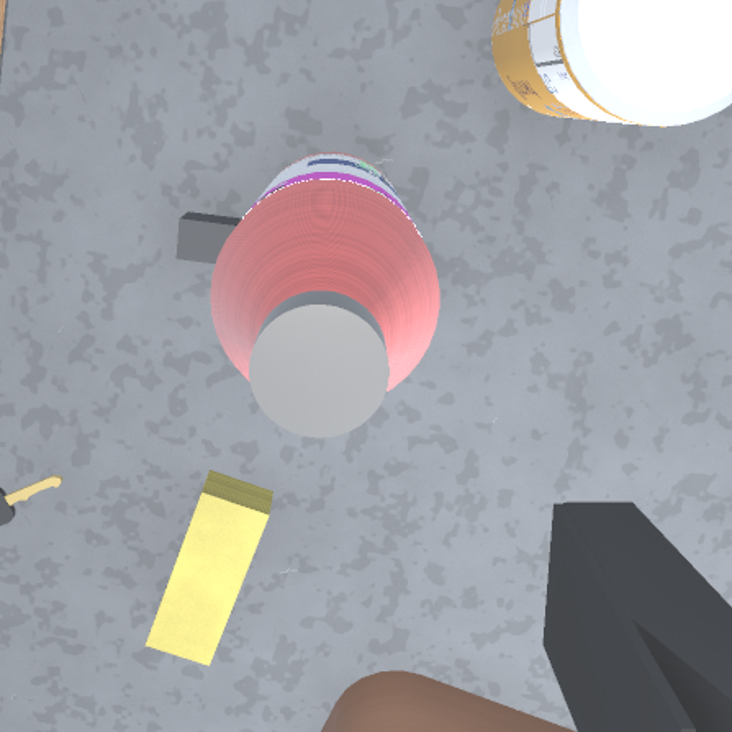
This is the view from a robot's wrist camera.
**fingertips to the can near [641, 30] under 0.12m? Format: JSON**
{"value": false}

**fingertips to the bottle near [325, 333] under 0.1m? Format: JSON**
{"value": true}

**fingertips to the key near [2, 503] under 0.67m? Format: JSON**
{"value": true}

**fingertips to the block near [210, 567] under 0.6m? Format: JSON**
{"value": true}

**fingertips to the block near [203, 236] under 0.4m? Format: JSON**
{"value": true}

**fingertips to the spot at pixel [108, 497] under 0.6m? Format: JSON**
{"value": true}

